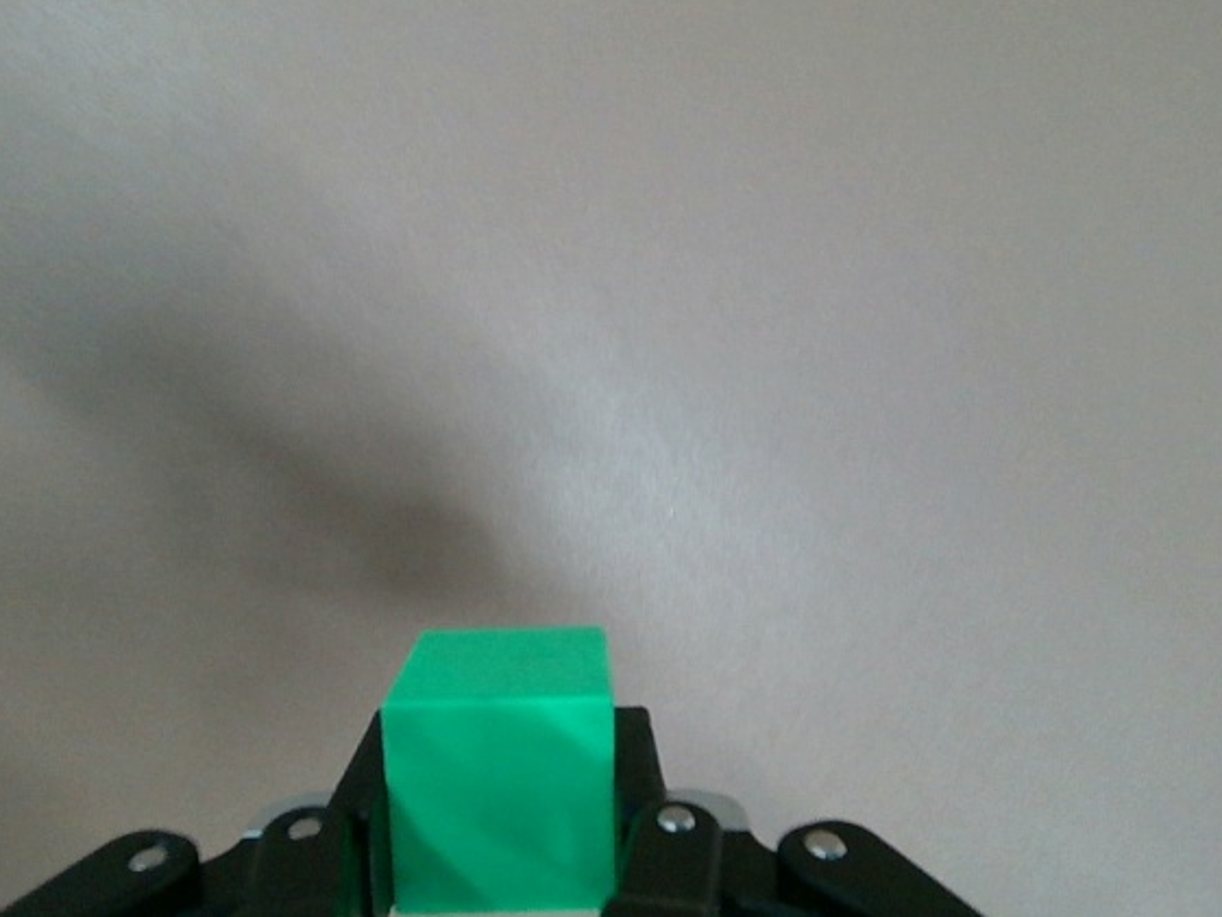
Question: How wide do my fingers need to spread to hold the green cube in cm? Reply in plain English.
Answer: The width across the green cube works out to 3.5 centimetres.

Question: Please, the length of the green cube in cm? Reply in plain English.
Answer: In the real world, the longest dimension of the green cube is about 5.0 centimetres.

